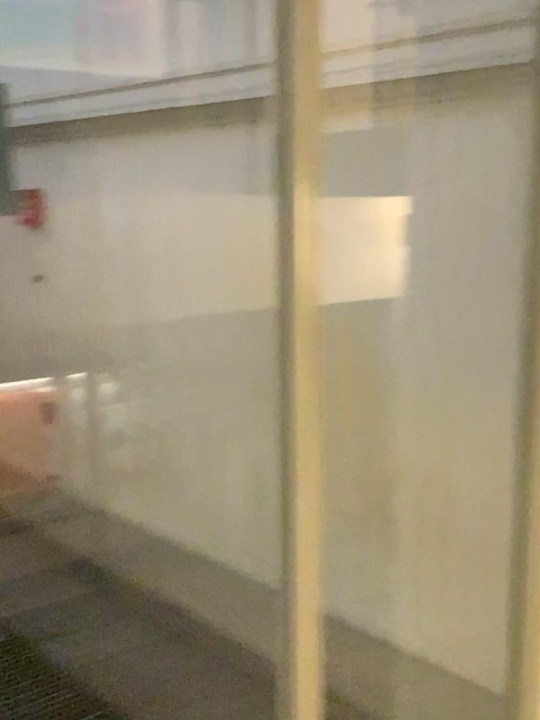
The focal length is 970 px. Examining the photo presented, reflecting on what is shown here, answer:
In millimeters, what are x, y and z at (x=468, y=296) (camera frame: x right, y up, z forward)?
(467, 148, 2279)

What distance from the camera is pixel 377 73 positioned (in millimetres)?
2336

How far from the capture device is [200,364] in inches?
126

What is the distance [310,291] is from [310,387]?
149mm

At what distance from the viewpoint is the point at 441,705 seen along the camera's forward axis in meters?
2.50

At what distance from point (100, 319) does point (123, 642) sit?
1213 millimetres

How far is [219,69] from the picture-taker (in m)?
2.90

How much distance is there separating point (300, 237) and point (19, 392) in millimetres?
3149

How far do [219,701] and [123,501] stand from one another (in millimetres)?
1121

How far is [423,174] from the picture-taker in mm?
2353

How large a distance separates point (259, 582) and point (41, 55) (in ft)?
7.10

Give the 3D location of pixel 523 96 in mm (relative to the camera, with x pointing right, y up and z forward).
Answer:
(543, 563, 2098)

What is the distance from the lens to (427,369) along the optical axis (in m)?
2.41

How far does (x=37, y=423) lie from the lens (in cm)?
435

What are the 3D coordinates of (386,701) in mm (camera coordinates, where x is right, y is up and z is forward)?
(328, -957, 2667)

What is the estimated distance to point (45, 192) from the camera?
12.8ft

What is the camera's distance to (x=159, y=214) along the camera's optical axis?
3286 millimetres
